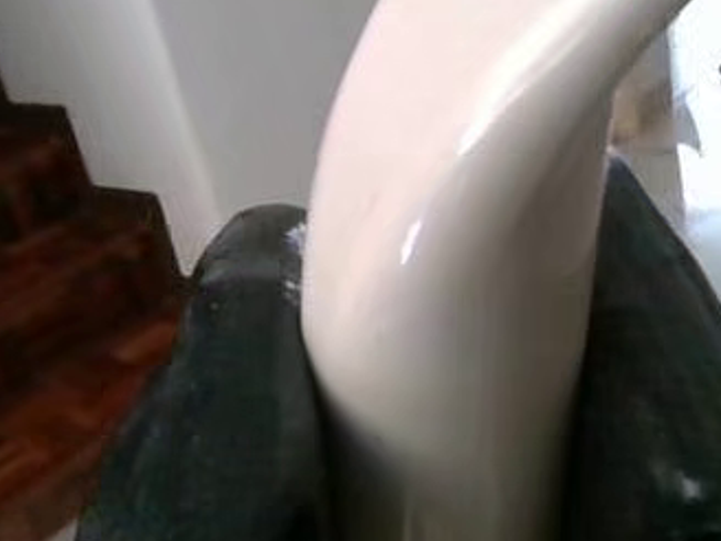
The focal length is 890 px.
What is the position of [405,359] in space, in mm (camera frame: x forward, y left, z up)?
(59, -3, -6)

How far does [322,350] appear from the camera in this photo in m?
0.063

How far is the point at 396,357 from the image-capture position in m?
0.059

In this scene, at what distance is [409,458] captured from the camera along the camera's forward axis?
6.3 centimetres

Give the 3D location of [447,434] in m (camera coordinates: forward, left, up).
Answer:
(0.062, -0.006, -0.011)

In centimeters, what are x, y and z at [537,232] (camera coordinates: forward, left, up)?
(5.5, -1.1, 0.2)

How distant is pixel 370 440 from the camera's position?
0.063 m

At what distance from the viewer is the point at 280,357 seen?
0.213ft

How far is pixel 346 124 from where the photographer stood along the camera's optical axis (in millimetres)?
63

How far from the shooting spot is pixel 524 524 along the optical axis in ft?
0.226

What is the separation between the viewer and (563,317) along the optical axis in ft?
0.195

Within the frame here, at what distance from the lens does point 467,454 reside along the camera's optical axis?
6.3 centimetres
